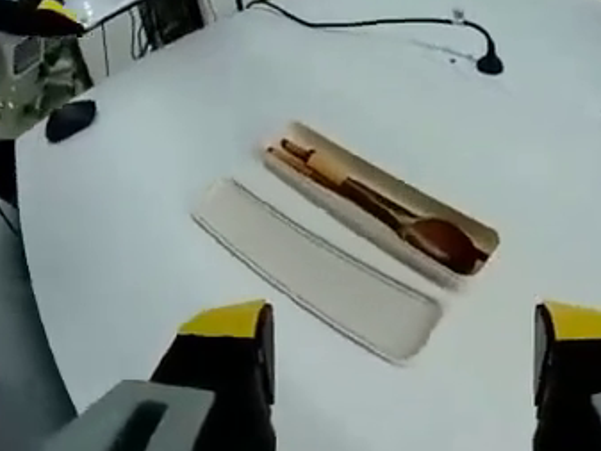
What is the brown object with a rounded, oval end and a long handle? A spoon
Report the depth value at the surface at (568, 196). 278 mm
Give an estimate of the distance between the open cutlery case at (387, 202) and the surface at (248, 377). 240 mm
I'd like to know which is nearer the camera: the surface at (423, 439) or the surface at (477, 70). the surface at (423, 439)
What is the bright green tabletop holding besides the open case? The tabletop is white, not green, and it also holds a separate lid and a black cable.
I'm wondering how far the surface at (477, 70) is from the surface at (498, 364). 386 mm
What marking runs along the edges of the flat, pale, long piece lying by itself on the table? A thin raised rim or line runs along its edges.
